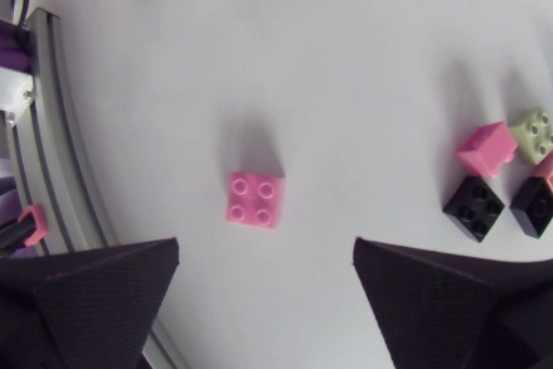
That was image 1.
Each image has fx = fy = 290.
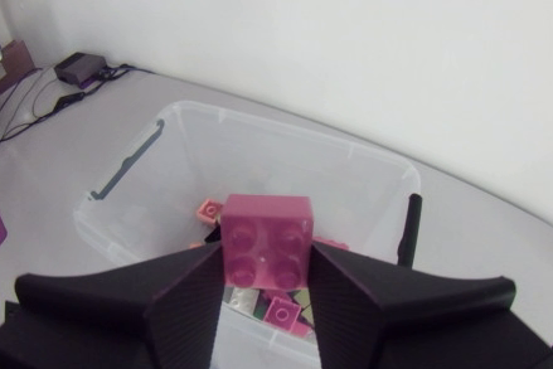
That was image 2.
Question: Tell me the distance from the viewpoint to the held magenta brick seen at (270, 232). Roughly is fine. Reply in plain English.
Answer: Looking through the camera, the held magenta brick seen at (270, 232) is about 4 inches away.

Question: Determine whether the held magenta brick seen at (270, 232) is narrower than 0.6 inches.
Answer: No

